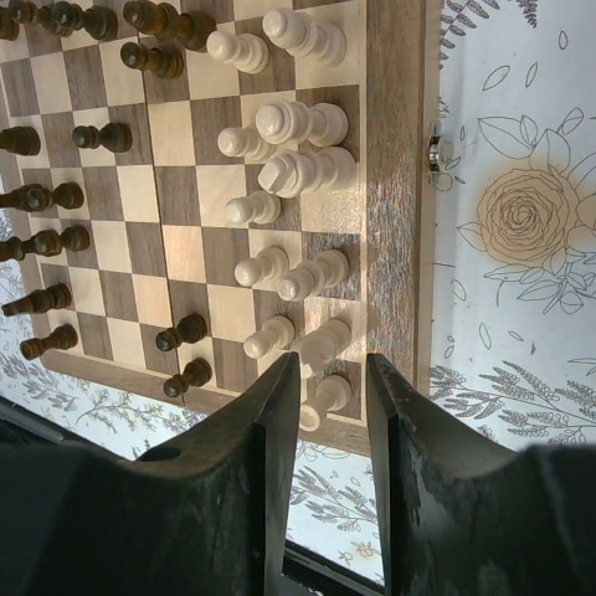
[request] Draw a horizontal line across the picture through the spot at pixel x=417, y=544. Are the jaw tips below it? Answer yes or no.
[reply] No.
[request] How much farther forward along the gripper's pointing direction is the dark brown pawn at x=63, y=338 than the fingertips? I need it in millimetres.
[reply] ~109 millimeters.
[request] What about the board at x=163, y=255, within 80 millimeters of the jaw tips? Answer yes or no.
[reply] No.
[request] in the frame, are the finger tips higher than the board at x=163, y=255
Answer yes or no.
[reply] No.
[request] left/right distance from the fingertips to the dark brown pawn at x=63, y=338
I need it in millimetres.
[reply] 179 millimeters to the left.
